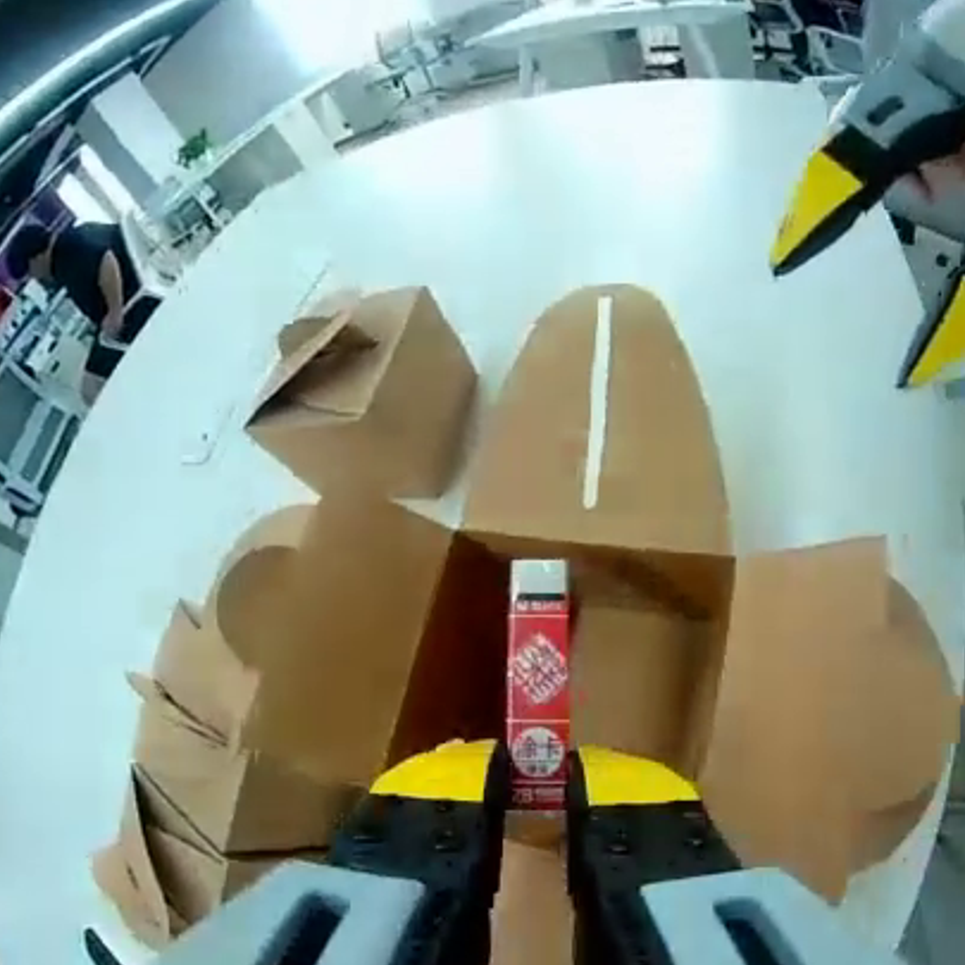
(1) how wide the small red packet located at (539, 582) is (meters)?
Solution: 0.015 m
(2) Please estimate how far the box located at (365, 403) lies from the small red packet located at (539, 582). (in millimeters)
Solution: 140 mm
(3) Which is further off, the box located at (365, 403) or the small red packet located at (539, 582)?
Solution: the box
